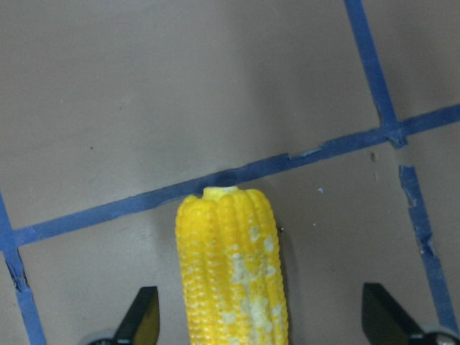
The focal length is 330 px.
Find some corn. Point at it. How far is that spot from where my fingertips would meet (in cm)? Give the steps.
Where the fingertips would meet: at (257, 293), depth ≈ 16.0 cm
Corn: at (226, 229), depth ≈ 15.1 cm
Ahead = object depth − fingertip depth = 15.1 − 16.0 = -0.9 cm
Right of the fingertips ≈ -1.5 cm
Down from the fingertips ≈ -3.2 cm
Distance = √(ahead² + right² + down²) = √((-0.9)² + (-1.5)² + (-3.2)²) = 3.6 cm
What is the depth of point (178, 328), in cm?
19.7
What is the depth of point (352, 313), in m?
0.196
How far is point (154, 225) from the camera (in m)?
0.196
